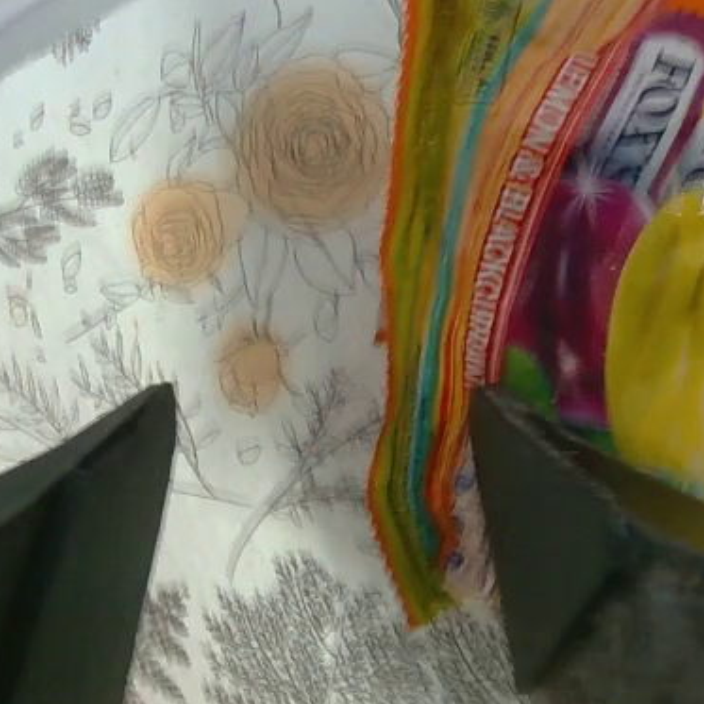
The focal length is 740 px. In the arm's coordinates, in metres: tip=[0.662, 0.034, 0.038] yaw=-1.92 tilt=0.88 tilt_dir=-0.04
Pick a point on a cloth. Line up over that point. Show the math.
Cloth: at (144, 210)
Going straight down, the gripper lands at: (361, 382)
Offset right in the picture ≈ -0.057 m
Offset up in the picture ≈ 0.042 m
Picture right, in the arm's axes = (cos(yaw), sin(yaw)) = (cos(-1.92), sin(-1.92)) = (-0.342, -0.940)
Picture up, in the arm's axes = (-sin(yaw), cos(yaw)) = (0.940, -0.342)
Move = offset right · picture right + offset up · picture up = -0.057 · (-0.342, -0.940) + 0.042 · (0.940, -0.342) = (0.059, 0.039) m
New position = tip + move = (0.662, 0.034) + (0.059, 0.039) = (0.721, 0.073) m
Length of the move = √(0.059² + 0.039²) = 0.071 m
Lined up before moving (within 0.02 m)? 0.071 ≥ 0.02, so no
